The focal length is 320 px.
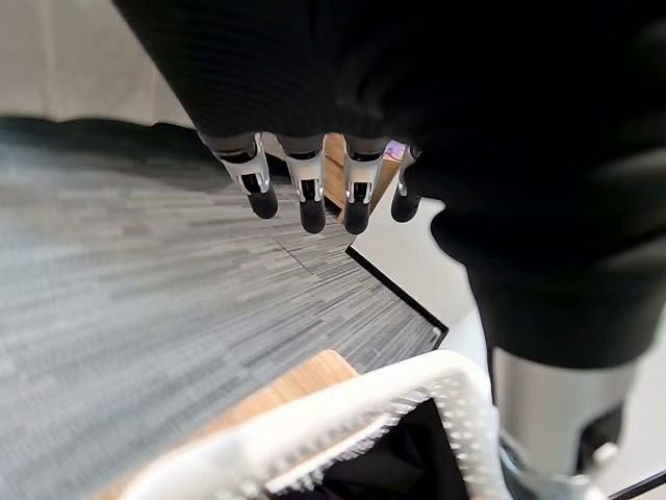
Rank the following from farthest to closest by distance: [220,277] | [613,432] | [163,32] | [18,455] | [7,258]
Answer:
[220,277], [7,258], [18,455], [613,432], [163,32]

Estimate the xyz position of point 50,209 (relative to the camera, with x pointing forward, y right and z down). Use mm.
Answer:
(869, -777, -158)

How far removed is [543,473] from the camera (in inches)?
3.70

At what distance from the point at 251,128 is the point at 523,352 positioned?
0.287ft

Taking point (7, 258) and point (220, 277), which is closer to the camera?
point (7, 258)

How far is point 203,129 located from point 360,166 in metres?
0.077

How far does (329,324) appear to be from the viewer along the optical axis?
3.639 feet

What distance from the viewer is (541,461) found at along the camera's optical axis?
0.093 metres

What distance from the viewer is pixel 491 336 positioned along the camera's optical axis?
0.275ft

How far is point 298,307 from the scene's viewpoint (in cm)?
108.9

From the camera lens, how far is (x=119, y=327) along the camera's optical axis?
0.744 metres

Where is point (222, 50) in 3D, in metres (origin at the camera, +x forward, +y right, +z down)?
(0.063, -0.023, -0.043)

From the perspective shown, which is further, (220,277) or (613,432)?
(220,277)

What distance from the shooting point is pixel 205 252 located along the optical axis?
105.4 cm

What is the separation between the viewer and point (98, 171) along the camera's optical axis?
106.8 centimetres

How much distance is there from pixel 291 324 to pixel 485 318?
0.970m

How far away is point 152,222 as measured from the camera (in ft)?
3.371

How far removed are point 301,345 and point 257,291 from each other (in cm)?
23.0

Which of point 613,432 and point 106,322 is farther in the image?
point 106,322

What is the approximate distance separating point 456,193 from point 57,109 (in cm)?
131.4

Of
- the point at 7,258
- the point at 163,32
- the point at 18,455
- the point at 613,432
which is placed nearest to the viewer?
the point at 163,32

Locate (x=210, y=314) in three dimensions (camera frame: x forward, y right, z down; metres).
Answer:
(0.896, -0.356, 0.125)

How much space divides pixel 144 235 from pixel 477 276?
3.583ft
